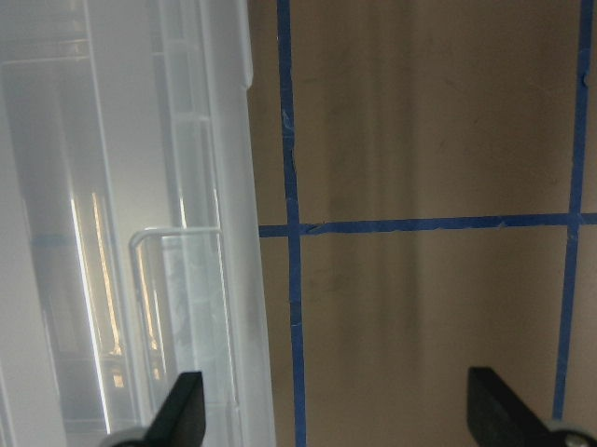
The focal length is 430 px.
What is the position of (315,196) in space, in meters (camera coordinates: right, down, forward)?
(0.010, -0.020, 0.356)

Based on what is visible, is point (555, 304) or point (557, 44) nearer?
point (557, 44)

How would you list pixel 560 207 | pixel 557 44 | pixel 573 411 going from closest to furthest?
pixel 557 44 → pixel 560 207 → pixel 573 411

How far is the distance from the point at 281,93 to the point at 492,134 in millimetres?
174

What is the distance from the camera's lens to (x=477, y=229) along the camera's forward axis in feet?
1.192

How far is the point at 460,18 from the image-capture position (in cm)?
33.3

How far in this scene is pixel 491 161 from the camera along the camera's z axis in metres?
0.353

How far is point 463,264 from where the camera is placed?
1.209 feet

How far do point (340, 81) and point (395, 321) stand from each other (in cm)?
20.9

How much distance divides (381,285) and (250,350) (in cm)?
20.8

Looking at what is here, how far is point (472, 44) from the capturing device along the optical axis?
1.103 ft

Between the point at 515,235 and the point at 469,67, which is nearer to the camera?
the point at 469,67

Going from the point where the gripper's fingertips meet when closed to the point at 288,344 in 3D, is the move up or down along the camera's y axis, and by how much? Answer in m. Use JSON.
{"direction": "down", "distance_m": 0.049}

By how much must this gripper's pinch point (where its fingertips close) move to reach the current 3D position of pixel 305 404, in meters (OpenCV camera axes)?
(-0.010, 0.107, 0.231)

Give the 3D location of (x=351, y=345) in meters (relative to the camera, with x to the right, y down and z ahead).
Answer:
(0.042, 0.110, 0.381)

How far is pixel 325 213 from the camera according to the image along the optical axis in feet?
1.177

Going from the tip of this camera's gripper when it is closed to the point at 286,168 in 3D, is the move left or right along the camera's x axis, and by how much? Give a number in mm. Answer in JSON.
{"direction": "left", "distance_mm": 25}

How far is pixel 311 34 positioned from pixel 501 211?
0.212 metres

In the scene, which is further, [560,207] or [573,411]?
[573,411]

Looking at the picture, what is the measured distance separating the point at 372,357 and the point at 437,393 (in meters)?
0.070

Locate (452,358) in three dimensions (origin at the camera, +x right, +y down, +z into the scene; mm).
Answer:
(133, 123, 384)

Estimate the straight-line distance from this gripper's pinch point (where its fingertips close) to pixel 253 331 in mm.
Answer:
42

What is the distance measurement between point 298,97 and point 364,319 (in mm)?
196

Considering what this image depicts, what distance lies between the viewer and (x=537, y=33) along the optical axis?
1.100ft

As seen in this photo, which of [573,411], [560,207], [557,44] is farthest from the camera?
[573,411]

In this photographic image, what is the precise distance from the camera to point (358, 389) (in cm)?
38.9

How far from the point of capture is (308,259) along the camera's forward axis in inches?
14.40
